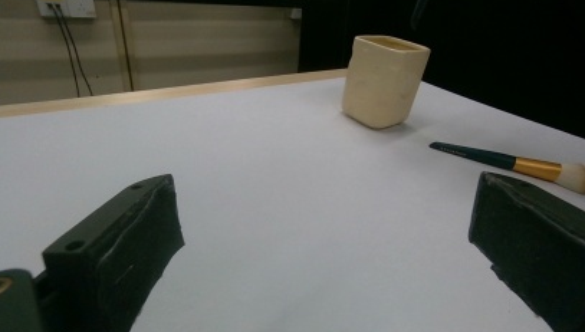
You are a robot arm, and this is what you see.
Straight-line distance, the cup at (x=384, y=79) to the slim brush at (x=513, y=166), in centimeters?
18.8 centimeters

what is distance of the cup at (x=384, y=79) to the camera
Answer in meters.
0.392 meters

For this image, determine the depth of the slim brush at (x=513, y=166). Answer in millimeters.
374 millimeters

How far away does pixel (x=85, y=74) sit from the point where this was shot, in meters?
1.298 meters

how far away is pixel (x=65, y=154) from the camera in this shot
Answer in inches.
11.8 inches

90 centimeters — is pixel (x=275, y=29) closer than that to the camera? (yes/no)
no

